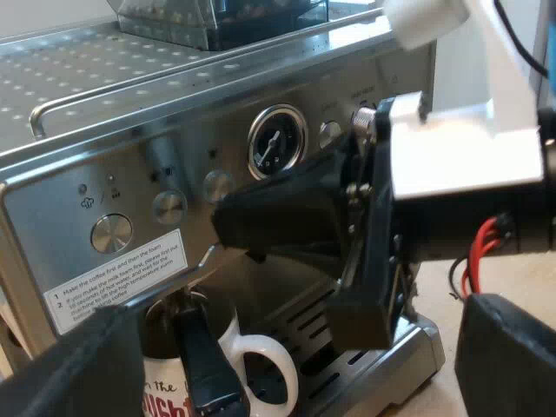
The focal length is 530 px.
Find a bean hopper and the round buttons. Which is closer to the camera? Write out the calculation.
Bean hopper: pixel (216, 18), depth ≈ 31.6 cm
Round buttons: pixel (216, 185), depth ≈ 27.5 cm
Depths: 27.5 < 31.6
Closer to the camera: round buttons
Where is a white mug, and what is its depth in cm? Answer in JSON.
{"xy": [248, 347], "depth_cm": 36.6}
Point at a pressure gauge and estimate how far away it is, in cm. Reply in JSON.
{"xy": [275, 142], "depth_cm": 29.5}
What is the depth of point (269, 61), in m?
0.285
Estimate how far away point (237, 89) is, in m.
0.265
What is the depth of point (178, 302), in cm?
30.8
